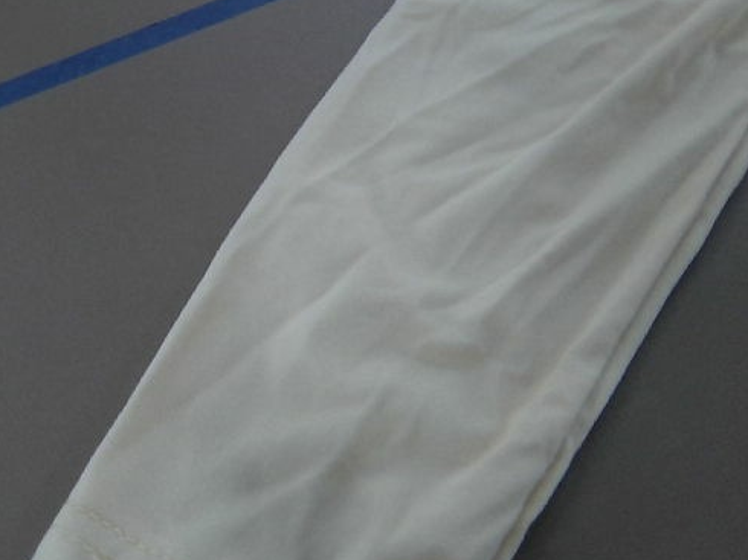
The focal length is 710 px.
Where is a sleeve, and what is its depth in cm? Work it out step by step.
Location: (396, 354)
Opposite edges: (270, 171), (616, 380)
Size in pixels = √((616 − 270)² + (380 − 171)²) = 404 px
True size ≈ 11.1 cm
Distance = focal length × true size / size in pixels = 710 × 11.1 / 404 = 19.5 cm
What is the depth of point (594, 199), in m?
0.201
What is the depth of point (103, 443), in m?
0.179
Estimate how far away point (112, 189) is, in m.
0.217
